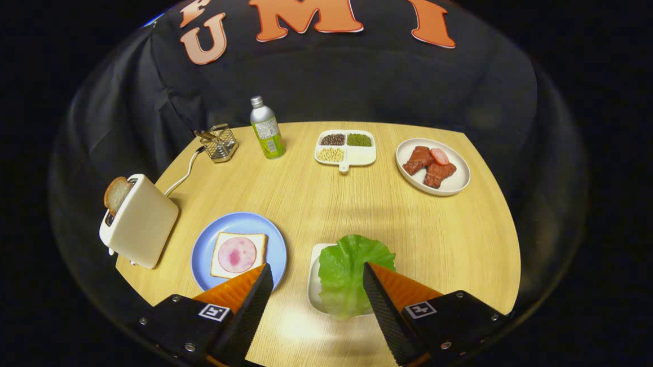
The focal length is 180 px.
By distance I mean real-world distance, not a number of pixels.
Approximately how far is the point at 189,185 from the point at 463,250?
2.452 feet

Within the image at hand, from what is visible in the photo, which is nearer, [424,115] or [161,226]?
[161,226]

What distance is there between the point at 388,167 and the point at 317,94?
16.53 inches

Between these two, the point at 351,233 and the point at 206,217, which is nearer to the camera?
the point at 351,233

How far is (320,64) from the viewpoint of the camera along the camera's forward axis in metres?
0.509

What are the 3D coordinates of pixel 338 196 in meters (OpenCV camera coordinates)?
(0.026, 0.031, 0.393)

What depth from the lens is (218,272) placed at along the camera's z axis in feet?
0.833

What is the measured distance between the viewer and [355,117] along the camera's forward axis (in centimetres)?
66.6

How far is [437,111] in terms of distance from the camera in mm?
549

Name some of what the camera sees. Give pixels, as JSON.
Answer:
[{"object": "leafy greens", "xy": [353, 269]}]

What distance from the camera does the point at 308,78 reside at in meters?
0.564

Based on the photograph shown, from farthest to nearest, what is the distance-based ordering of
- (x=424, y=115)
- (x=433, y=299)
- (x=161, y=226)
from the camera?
(x=424, y=115), (x=161, y=226), (x=433, y=299)

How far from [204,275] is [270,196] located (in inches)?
9.86

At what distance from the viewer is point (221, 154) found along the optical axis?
51.1 centimetres

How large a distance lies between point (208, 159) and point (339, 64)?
58.9cm

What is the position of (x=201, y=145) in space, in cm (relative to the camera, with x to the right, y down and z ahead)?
(-53.8, -19.9, 65.4)

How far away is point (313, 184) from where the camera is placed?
16.77 inches

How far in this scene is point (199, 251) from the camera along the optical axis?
28.7 centimetres
